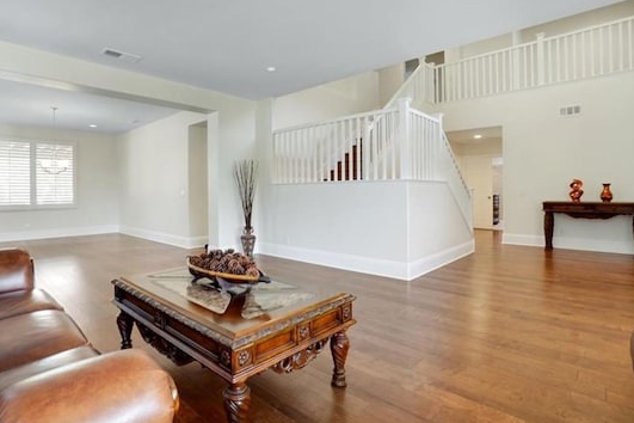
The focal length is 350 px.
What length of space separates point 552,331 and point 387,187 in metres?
2.30

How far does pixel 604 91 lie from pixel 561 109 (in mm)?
589

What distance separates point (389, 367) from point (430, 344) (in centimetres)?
47

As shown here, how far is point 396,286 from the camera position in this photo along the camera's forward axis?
4.05 m

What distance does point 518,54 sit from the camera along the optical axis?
6839 millimetres

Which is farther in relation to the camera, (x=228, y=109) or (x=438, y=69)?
(x=438, y=69)

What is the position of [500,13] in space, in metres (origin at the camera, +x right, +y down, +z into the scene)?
(1.70, -1.84, 3.29)

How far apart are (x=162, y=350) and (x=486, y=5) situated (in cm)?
370

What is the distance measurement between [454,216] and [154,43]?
480 centimetres

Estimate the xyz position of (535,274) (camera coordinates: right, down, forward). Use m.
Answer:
(2.70, 0.77, 4.51)

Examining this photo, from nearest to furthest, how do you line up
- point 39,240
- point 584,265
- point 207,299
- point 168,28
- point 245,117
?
point 207,299 → point 168,28 → point 584,265 → point 245,117 → point 39,240

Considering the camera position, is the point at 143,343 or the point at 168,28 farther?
the point at 168,28

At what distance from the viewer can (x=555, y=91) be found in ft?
20.7

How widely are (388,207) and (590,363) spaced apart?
8.41 ft

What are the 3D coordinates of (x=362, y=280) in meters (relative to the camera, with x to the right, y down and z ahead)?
(0.54, 0.83, 4.30)

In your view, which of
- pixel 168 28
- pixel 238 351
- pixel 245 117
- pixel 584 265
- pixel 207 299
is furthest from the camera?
pixel 245 117

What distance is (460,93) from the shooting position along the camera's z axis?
24.6ft

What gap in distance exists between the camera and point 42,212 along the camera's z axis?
316 inches

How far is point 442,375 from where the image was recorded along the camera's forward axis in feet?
6.97

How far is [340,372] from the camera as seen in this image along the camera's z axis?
2.00 meters

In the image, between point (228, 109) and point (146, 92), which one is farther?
point (228, 109)

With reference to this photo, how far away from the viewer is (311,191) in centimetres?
539

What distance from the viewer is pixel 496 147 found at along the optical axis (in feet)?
29.8
